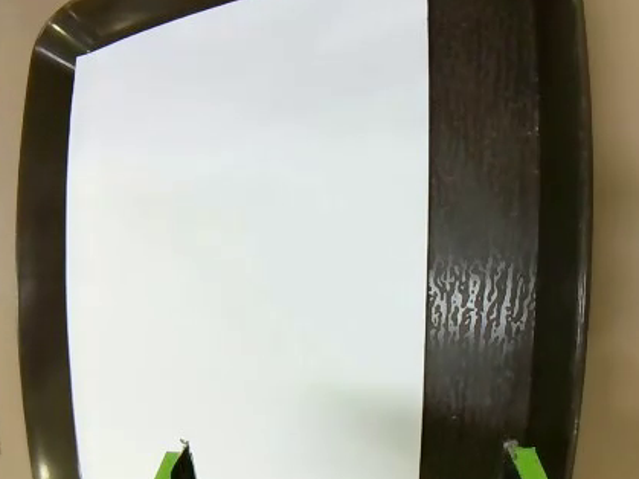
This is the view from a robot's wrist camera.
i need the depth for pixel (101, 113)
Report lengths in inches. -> 10.9 inches
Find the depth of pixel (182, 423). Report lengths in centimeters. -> 24.4 centimeters
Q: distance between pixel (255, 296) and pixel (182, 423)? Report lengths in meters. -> 0.077 meters
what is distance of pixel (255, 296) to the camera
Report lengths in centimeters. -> 22.2 centimeters
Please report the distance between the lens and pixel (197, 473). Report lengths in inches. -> 9.4 inches
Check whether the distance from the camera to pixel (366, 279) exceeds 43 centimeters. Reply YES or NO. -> NO
